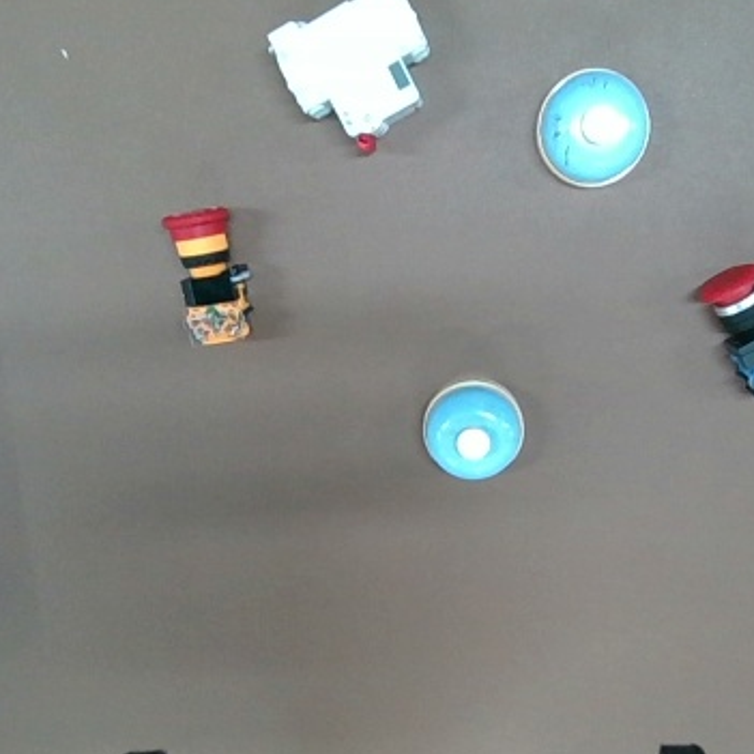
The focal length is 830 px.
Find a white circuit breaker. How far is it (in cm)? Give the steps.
Position in the image: (346, 59)
Edges: (297, 101), (420, 27)
Size in the image = √((420 - 297)² + (101 - 27)²) = 144 px
True size ≈ 7.7 cm
Depth = focal length · true size / size in the image = 830 · 7.7 / 144 = 44.4 cm
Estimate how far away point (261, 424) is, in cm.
53.8
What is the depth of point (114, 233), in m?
0.504
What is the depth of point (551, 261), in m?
0.506
